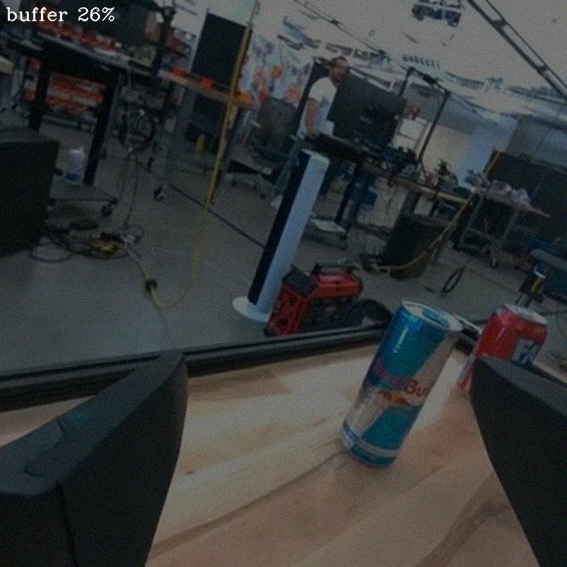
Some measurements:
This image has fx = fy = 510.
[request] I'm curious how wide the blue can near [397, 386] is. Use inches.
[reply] 1.9
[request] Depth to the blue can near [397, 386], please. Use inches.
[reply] 15.4
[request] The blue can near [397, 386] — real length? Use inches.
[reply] 5.4
